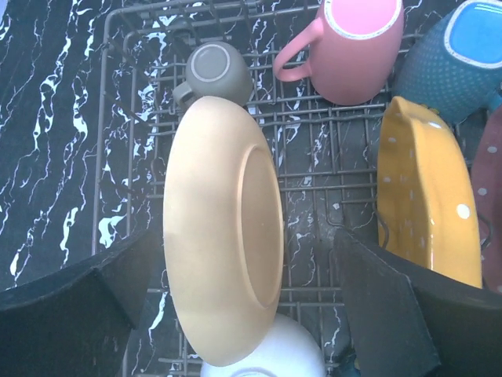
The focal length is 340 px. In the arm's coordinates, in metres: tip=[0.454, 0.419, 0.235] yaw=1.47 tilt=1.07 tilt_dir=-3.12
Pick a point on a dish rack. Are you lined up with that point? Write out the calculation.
Dish rack: at (322, 135)
Where the gripper would land if it went straight down: (279, 244)
Offset right in the image ≈ 0.039 m
Offset up in the image ≈ 0.118 m
Image right, in the arm's axes = (cos(yaw), sin(yaw)) = (cos(1.47), sin(1.47)) = (0.101, 0.995)
Image up, in the arm's axes = (-sin(yaw), cos(yaw)) = (-0.995, 0.101)
Move = offset right × image right + offset up × image up = 0.039 × (0.101, 0.995) + 0.118 × (-0.995, 0.101) = (-0.113, 0.051) m
Target = tip + move = (0.454, 0.419) + (-0.113, 0.051) = (0.341, 0.470) m
Distance to move = √((-0.113)² + 0.051²) = 0.124 m
Lined up (within 0.02 m)? 0.124 ≥ 0.02, so no
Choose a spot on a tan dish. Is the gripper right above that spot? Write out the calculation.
Tan dish: at (223, 210)
Where the gripper would land if it went straight down: (279, 244)
Offset right in the image ≈ -0.019 m
Offset up in the image ≈ 0.015 m
Image right, in the arm's axes = (cos(yaw), sin(yaw)) = (cos(1.47), sin(1.47)) = (0.101, 0.995)
Image up, in the arm's axes = (-sin(yaw), cos(yaw)) = (-0.995, 0.101)
Move = offset right × image right + offset up × image up = -0.019 × (0.101, 0.995) + 0.015 × (-0.995, 0.101) = (-0.017, -0.017) m
Target = tip + move = (0.454, 0.419) + (-0.017, -0.017) = (0.437, 0.402) m
Distance to move = √((-0.017)² + (-0.017)²) = 0.024 m
Lined up (within 0.02 m)? 0.024 ≥ 0.02, so no
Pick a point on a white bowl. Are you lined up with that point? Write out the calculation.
White bowl: at (288, 356)
Where the gripper would land if it went straight down: (279, 244)
Offset right in the image ≈ 0.001 m
Offset up in the image ≈ -0.091 m
Image right, in the arm's axes = (cos(yaw), sin(yaw)) = (cos(1.47), sin(1.47)) = (0.101, 0.995)
Image up, in the arm's axes = (-sin(yaw), cos(yaw)) = (-0.995, 0.101)
Move = offset right × image right + offset up × image up = 0.001 × (0.101, 0.995) + (-0.091) × (-0.995, 0.101) = (0.091, -0.008) m
Target = tip + move = (0.454, 0.419) + (0.091, -0.008) = (0.545, 0.411) m
Distance to move = √(0.091² + (-0.008)²) = 0.091 m
Lined up (within 0.02 m)? 0.091 ≥ 0.02, so no
